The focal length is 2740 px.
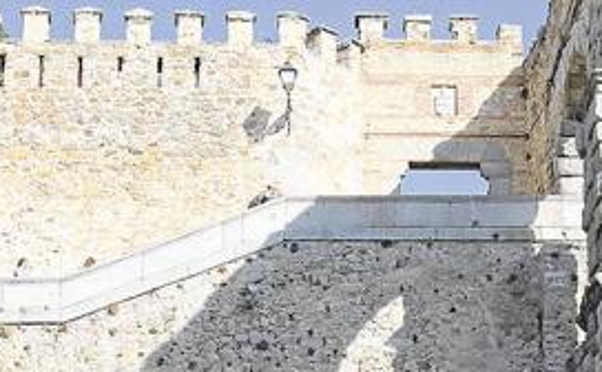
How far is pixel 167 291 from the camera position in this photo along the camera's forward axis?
3059 centimetres

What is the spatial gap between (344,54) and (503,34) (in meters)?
2.47

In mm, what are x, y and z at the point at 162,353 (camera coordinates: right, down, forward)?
(-1518, 1834, 30193)

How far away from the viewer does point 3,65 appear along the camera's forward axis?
40.9 meters

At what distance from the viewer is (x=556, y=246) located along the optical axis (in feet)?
101

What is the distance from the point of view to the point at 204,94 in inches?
1609

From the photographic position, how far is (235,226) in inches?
1222

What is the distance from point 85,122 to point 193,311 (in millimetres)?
10564

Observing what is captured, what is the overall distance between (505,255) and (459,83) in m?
10.9

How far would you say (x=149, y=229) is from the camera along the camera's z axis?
131 ft

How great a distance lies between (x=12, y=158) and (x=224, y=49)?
3.64 m

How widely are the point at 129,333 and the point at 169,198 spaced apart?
996cm

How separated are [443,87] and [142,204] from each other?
504cm

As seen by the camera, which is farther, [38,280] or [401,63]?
[401,63]

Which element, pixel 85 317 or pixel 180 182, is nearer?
pixel 85 317

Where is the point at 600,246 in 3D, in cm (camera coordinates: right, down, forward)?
(282, 57, 2575)

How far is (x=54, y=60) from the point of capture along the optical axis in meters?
41.1

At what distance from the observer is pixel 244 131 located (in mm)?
40629

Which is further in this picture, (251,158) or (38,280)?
(251,158)

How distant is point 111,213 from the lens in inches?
1573

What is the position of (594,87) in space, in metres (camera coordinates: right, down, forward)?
(2.86, -0.96, 26.73)
